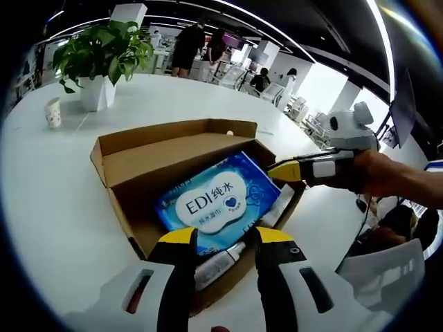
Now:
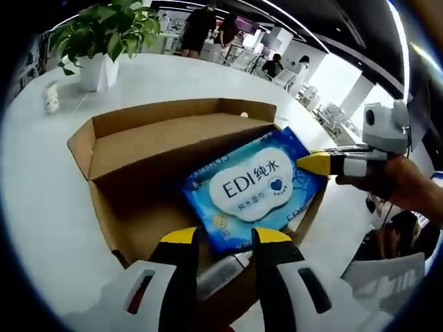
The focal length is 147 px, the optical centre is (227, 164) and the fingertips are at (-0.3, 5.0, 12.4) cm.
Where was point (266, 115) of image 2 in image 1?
[248, 132]
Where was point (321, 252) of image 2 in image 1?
[309, 251]
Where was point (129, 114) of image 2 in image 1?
[131, 135]
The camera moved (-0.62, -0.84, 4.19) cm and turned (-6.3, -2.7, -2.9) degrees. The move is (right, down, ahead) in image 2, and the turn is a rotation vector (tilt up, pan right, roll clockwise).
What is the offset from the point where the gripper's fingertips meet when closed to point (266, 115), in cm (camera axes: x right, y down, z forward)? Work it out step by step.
In image 1: (248, 132)
Lens distortion: small
Without the rotation = (248, 132) rotated by (6.3, 2.7, 2.9) degrees = (258, 116)
Parallax in x = 258 - 266 = -8 px, too small to triangulate
Depth by eye ≈ 27.5 cm
Right of the camera ≈ 7.9 cm
Down from the camera ≈ -10.0 cm
Offset = (right, down, depth) - fingertips = (7.9, -10.0, 27.5) - (-0.3, 5.0, 12.4) = (8.2, -15.0, 15.1) cm
Is that point where the fingertips would close? no
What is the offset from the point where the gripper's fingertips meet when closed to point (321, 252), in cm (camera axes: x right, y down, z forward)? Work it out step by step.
In image 1: (309, 251)
Lens distortion: too large to triangulate
Depth by eye ≈ 21.8 cm
Right of the camera ≈ 19.9 cm
Down from the camera ≈ 18.6 cm
Offset = (right, down, depth) - fingertips = (19.9, 18.6, 21.8) - (-0.3, 5.0, 12.4) = (20.2, 13.6, 9.4) cm
Is that point where the fingertips would close? no
